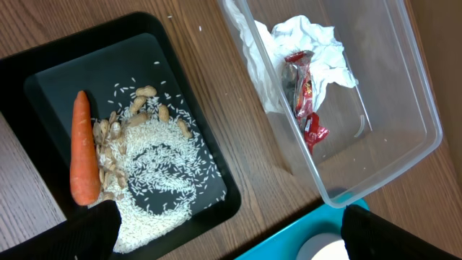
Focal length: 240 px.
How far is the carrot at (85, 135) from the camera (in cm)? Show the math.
True span ≈ 13.2 cm
Endpoints: (85, 94), (85, 205)
Apparent span = 205 - 94 = 111 px
Distance from the camera = focal length × true span / apparent span = 240 × 13.2 / 111 = 28.5 cm
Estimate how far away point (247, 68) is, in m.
0.338
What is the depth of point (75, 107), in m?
0.277
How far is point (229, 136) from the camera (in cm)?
33.8
